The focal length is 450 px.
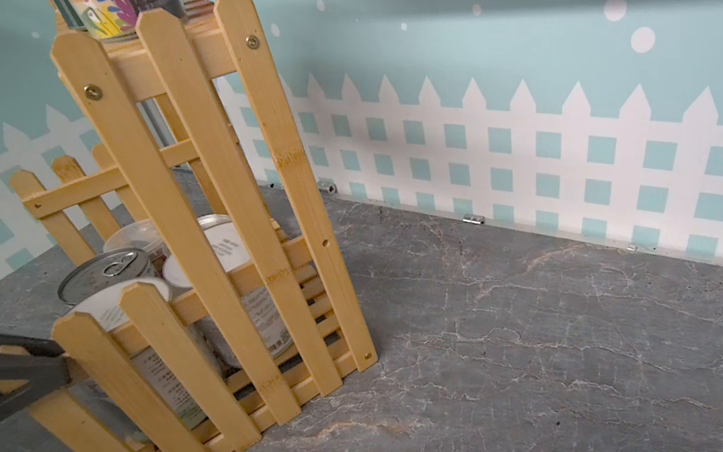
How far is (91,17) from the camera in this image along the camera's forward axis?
0.30 meters

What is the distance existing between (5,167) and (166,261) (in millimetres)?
528

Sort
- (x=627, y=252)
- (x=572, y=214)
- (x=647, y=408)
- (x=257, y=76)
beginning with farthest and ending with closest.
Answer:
1. (x=572, y=214)
2. (x=627, y=252)
3. (x=647, y=408)
4. (x=257, y=76)

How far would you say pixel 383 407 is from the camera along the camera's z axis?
1.279 feet

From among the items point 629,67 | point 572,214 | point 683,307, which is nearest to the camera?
point 683,307

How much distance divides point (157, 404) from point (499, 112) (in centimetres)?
43.1

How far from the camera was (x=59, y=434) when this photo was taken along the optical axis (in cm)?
32.5

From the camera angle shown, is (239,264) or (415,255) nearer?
(239,264)

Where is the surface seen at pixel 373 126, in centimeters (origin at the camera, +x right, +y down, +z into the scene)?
(2.3, -12.6, 64.9)

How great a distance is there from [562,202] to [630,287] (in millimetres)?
146

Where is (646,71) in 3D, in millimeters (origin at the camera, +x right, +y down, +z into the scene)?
(280, -143, 408)

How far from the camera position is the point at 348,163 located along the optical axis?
2.343 ft

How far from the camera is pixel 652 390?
0.32 meters

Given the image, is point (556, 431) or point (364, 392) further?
point (364, 392)

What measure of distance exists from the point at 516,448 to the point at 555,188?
0.32m

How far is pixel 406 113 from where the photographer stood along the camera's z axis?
1.978 feet

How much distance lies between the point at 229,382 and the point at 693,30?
0.50 meters

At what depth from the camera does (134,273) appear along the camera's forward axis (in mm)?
390

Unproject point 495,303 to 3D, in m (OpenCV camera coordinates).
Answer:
(0.143, 0.076, 0.451)

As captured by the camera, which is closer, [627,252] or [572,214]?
[627,252]

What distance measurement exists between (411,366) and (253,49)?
0.27 metres

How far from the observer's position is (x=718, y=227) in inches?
16.93

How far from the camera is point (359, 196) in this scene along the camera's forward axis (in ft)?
2.42
